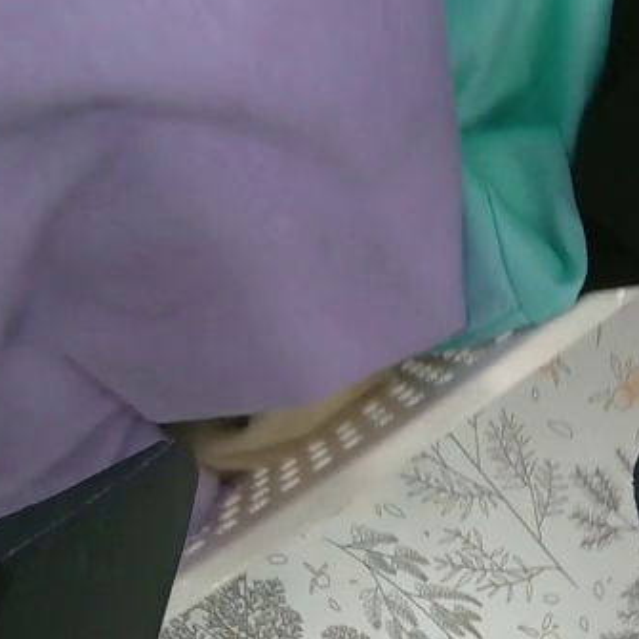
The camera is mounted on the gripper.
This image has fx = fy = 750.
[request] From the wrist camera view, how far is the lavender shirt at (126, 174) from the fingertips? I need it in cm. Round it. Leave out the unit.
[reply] 9
